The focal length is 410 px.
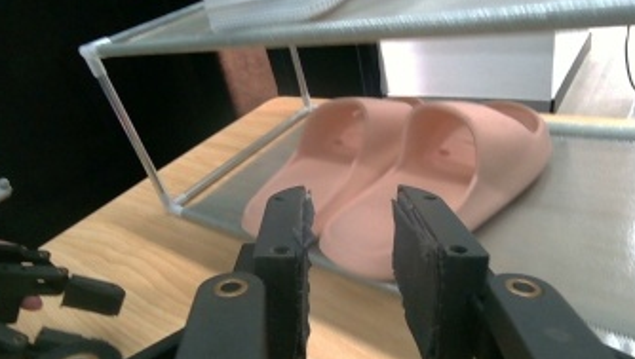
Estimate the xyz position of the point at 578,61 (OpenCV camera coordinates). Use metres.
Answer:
(1.187, -0.534, 1.892)

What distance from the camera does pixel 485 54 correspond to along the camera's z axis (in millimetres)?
1666

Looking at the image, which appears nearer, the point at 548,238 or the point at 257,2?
the point at 257,2

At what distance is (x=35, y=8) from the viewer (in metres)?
1.040

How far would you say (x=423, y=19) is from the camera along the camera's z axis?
17.9cm

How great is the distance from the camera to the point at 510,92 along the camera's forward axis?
1692mm

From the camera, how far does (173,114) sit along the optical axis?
4.596 feet

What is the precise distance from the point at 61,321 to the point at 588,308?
0.408 m

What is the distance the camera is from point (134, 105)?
1.288 m

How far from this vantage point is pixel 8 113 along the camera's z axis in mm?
1052

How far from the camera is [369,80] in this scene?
1.858 m

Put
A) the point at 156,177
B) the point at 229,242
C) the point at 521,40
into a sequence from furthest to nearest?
the point at 521,40, the point at 156,177, the point at 229,242

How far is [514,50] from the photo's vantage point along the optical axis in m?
1.599

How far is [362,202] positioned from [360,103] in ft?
0.356

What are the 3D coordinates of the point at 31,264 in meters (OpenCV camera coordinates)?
(-0.204, 0.061, 0.290)

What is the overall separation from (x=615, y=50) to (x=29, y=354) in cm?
244.4

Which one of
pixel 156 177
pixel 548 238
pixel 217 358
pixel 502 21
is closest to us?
pixel 217 358

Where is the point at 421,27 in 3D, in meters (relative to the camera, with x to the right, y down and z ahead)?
(0.044, -0.065, 0.180)

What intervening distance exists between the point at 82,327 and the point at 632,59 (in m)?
2.221

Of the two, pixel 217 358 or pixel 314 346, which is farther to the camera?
pixel 314 346

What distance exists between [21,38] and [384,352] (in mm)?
1193

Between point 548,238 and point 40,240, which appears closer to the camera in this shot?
point 548,238

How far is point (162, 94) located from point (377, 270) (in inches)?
49.18
